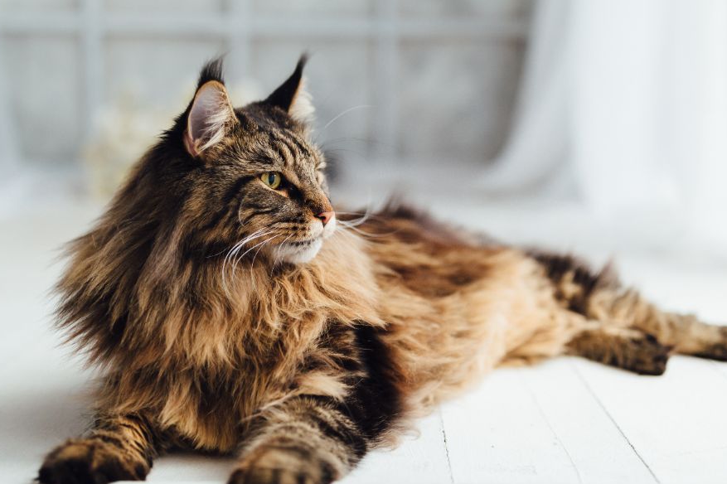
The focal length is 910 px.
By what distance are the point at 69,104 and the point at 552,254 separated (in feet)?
12.4

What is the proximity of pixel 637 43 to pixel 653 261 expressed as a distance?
107 cm

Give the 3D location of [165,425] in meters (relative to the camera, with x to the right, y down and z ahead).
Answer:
(-0.29, 0.27, 1.34)

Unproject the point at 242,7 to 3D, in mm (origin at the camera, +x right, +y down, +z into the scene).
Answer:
(-667, -1291, 5004)

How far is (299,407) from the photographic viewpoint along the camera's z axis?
1.30 meters

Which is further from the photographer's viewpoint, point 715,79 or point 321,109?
point 321,109

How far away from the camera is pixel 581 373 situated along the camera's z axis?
1.79m

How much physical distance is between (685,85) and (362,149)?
2.52 metres

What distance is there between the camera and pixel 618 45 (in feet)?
11.9

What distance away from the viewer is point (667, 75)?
11.2 feet

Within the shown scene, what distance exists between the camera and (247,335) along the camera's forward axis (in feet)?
4.47

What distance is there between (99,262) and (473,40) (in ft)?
13.2

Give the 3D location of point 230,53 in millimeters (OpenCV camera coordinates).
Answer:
(-746, -1062, 5116)

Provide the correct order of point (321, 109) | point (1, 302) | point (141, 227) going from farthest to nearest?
point (321, 109)
point (1, 302)
point (141, 227)

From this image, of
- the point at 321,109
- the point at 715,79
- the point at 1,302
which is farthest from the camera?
the point at 321,109

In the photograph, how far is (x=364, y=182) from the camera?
4699 mm

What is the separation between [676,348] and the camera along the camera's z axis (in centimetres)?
187

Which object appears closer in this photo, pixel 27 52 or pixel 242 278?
pixel 242 278

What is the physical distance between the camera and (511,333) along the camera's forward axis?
1.82 m

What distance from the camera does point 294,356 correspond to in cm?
136

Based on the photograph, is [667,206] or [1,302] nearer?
[1,302]

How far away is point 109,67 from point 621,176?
2.95 meters

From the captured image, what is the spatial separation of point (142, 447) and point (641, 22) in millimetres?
2866
